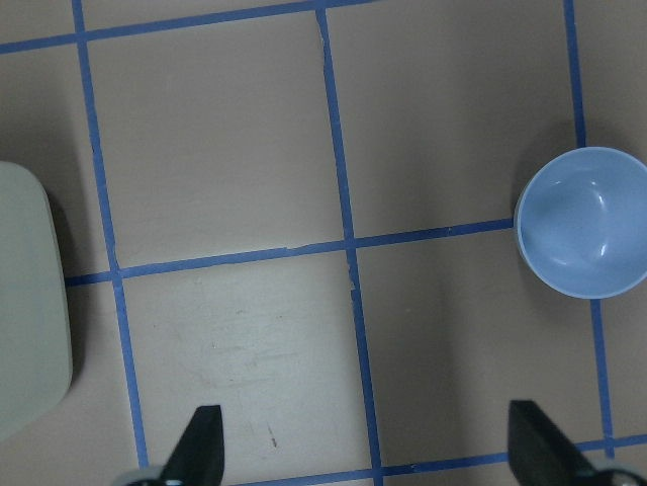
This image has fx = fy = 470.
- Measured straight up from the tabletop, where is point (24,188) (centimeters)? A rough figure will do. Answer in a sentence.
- Relative to the tabletop, the height of point (24,188) is 4 cm.
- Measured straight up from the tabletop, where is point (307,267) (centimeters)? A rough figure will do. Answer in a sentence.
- Point (307,267) is 0 cm above the tabletop.
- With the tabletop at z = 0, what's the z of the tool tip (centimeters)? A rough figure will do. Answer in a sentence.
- The fingertips are 31 cm off the tabletop.
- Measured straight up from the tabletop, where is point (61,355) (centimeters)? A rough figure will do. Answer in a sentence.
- Point (61,355) is 3 cm above the tabletop.
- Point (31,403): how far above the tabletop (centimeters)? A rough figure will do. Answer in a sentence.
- Measured up from the tabletop, point (31,403) is at 6 cm.
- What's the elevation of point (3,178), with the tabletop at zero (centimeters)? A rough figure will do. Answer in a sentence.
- Relative to the tabletop, the height of point (3,178) is 5 cm.
